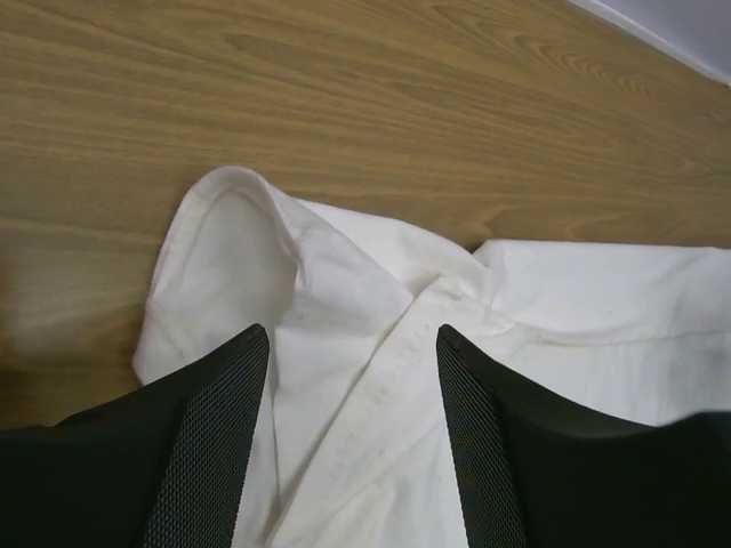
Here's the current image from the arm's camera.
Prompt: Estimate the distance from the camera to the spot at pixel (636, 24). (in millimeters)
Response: 513

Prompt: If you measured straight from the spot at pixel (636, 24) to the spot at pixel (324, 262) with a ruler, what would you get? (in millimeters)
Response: 528

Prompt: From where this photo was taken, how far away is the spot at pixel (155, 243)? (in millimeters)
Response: 225

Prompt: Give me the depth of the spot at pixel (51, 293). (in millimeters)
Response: 200

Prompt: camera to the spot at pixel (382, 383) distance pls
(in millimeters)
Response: 278

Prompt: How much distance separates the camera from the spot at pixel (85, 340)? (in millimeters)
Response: 204

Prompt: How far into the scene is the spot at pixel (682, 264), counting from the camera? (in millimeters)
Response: 493

